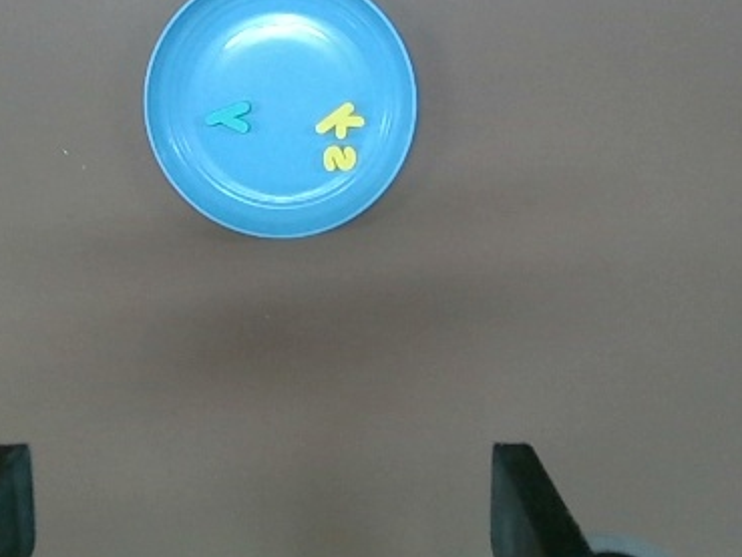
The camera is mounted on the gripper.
How far would my fingertips travel in a straight line to get to the blue plate near (x=278, y=95)? Use a full sentence.

Measured at the fingertips, my distance to the blue plate near (x=278, y=95) is 43.5 centimetres.

